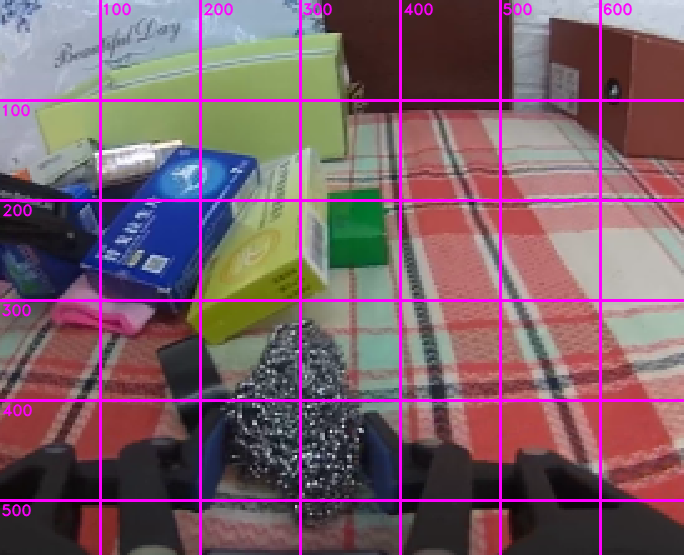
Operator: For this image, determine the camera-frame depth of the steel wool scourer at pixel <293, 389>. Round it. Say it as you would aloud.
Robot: Fourteen centimetres
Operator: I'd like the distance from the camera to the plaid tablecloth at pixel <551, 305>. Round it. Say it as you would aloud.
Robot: Twenty-three centimetres
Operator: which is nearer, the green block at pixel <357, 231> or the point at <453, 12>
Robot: The green block at pixel <357, 231>
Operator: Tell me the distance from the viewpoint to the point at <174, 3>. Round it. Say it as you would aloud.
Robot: Forty-five centimetres
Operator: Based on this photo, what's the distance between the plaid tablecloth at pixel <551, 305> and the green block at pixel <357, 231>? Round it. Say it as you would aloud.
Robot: Eleven centimetres
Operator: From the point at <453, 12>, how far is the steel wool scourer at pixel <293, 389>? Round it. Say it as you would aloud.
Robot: Forty-seven centimetres
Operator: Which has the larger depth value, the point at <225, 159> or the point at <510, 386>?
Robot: The point at <225, 159>
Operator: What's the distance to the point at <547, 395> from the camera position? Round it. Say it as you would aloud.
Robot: Eighteen centimetres
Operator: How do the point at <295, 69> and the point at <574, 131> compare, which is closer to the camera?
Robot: The point at <295, 69>
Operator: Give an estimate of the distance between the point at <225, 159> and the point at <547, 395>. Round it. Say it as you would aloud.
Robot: Twenty-two centimetres
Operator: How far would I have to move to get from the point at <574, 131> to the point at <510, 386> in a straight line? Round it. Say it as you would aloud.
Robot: Thirty-four centimetres
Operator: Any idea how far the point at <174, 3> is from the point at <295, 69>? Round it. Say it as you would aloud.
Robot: Twenty-three centimetres
